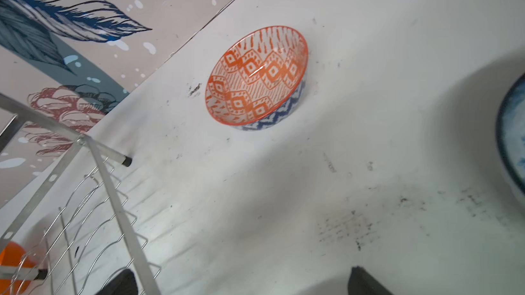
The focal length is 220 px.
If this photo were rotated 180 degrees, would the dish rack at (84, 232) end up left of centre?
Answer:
no
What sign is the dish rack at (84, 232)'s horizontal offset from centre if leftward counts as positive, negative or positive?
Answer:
positive
